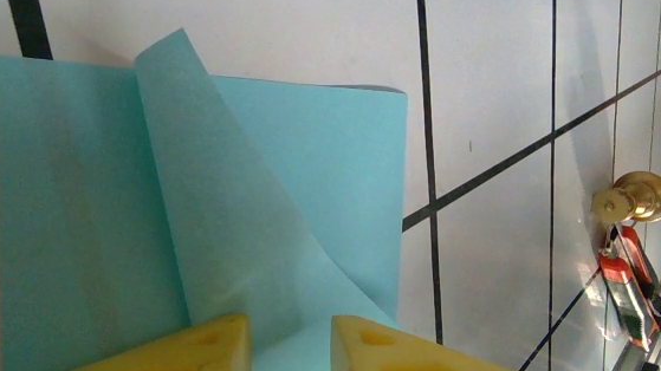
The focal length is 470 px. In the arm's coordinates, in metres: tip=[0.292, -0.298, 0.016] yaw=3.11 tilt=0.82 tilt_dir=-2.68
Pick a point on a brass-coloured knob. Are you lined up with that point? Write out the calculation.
Brass-coloured knob: at (633, 199)
Spot straight below the gripper: (277, 332)
Offset right in the picture: about 0.241 m
Offset up in the picture: about 0.000 m
Picture right, in the arm's axes = (cos(yaw), sin(yaw)) = (cos(3.11), sin(3.11)) = (-1.000, 0.032)
Picture up, in the arm's axes = (-sin(yaw), cos(yaw)) = (-0.032, -1.000)
Move = offset right * picture right + offset up * picture up = 0.241 * (-1.000, 0.032) + 0.000 * (-0.032, -1.000) = (-0.241, 0.008) m
Target = tip + move = (0.292, -0.298) + (-0.241, 0.008) = (0.051, -0.290) m
Length of the move = sqrt((-0.241)^2 + 0.008^2) = 0.241 m
Lined up (within 0.02 m)? 0.241 >= 0.02, so no
